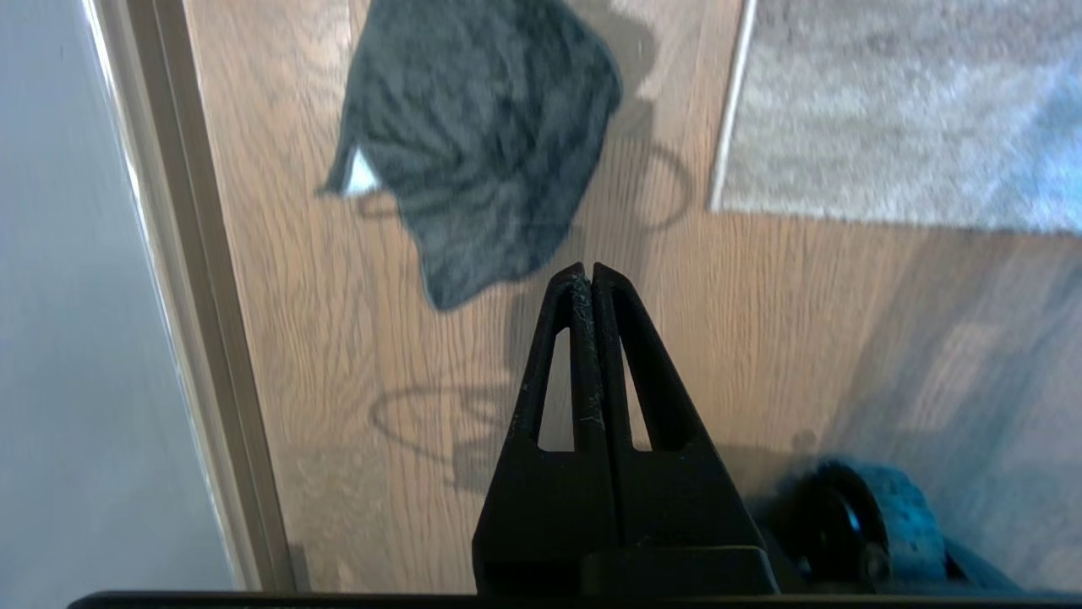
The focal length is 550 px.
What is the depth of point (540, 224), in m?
0.457
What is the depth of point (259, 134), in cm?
42.7
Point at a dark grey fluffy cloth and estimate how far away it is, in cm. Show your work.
Pixel: (483, 87)
Edges: (345, 103), (587, 184)
Size in pixels = √((587 − 345)² + (184 − 103)²) = 255 px
Real size ≈ 19.5 cm
Depth = focal length × real size ÷ size in pixels = 550 × 19.5 ÷ 255 = 42.1 cm
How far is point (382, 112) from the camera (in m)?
0.419
